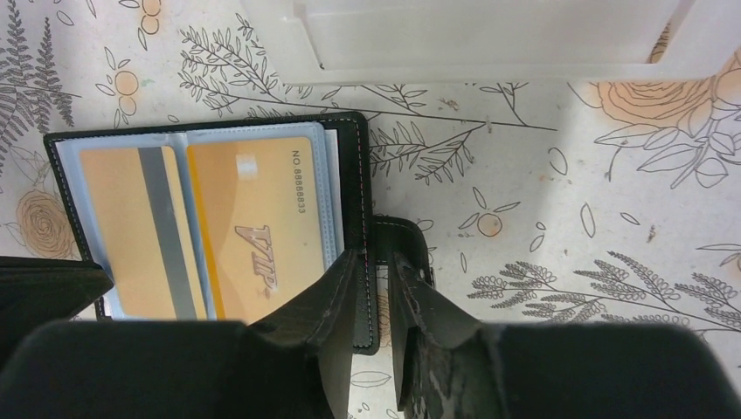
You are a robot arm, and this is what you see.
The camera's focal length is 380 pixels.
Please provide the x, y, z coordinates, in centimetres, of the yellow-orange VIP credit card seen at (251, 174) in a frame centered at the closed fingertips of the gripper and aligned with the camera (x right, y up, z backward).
(-4.8, 3.4, -0.2)
